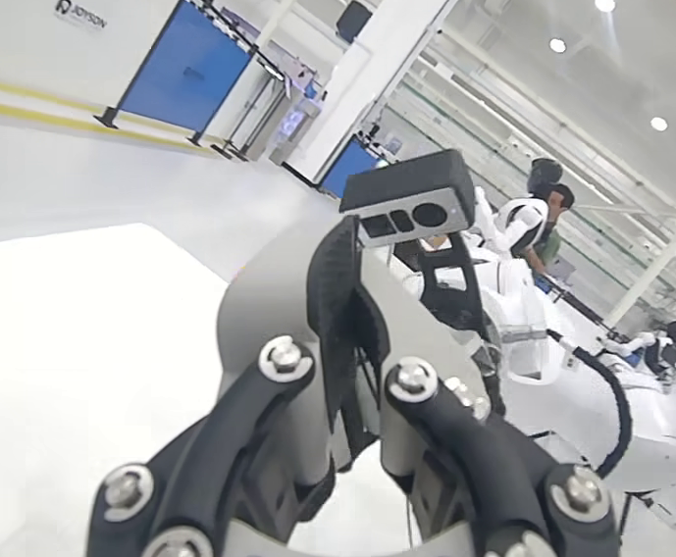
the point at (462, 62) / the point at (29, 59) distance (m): 4.64
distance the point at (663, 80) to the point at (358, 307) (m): 5.66
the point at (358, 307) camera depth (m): 0.12
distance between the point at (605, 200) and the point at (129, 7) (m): 5.26
